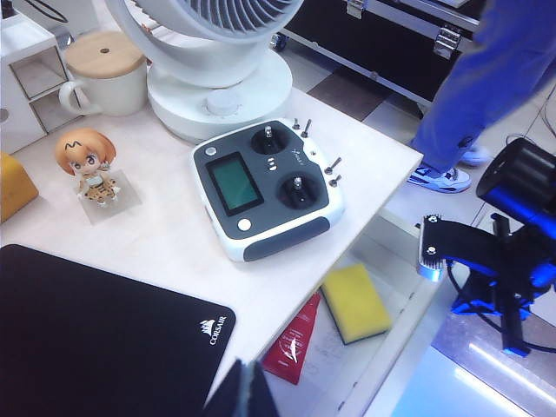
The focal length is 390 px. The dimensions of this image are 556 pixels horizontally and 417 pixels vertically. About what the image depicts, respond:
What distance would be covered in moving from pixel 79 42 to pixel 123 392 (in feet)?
1.495

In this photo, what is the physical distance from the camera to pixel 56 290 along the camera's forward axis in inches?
15.97

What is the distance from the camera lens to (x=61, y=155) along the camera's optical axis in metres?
0.408

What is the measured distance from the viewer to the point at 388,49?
67.30 inches

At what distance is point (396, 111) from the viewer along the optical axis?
6.091 feet

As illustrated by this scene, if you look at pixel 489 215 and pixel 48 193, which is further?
pixel 489 215

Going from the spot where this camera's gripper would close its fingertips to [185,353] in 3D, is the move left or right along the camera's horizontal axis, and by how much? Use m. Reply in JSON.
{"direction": "left", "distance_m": 0.086}

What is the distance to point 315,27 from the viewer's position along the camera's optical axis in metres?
1.899

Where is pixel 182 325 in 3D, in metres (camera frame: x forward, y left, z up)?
(0.393, 0.103, -0.115)

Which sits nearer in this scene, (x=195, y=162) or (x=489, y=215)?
(x=195, y=162)

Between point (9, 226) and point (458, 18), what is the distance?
149.8 centimetres

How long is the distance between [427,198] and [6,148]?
1.391 m

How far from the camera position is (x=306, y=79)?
1.959 metres

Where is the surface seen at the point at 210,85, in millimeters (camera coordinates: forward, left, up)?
(528, 100, 166)

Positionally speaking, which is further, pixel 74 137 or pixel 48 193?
pixel 48 193

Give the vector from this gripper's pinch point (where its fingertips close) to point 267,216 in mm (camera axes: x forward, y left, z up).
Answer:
(328, 11, 30)

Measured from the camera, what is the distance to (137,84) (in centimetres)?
54.8

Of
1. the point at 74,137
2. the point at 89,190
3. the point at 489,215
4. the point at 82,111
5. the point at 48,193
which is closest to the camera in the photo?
the point at 74,137

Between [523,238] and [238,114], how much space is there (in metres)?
0.356

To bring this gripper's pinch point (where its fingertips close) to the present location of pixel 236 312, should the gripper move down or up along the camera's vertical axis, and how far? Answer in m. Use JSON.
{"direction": "down", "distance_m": 0.068}

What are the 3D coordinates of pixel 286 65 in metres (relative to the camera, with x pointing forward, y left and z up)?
(0.593, -0.001, 0.216)

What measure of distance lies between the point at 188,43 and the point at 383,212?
376mm

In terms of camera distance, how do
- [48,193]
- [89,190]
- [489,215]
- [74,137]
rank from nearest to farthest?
[74,137] < [89,190] < [48,193] < [489,215]

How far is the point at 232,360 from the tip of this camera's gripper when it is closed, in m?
0.306

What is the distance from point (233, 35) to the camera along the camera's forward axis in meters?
0.422

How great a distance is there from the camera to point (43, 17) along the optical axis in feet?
2.017

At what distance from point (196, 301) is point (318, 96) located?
5.321 feet
